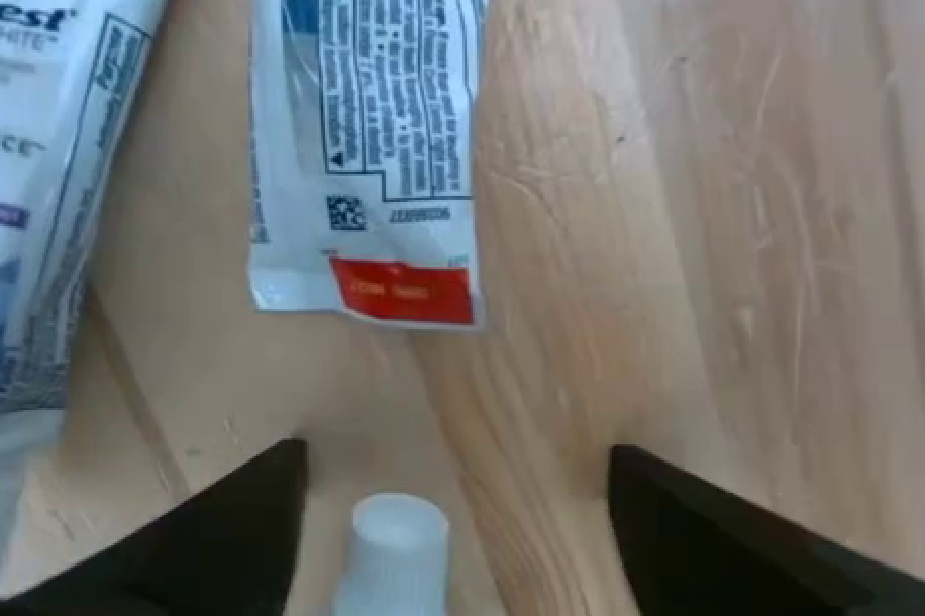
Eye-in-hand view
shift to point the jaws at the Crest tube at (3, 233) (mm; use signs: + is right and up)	(-59, 42)
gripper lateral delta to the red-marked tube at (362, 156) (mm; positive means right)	-15
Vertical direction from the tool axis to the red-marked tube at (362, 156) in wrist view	up
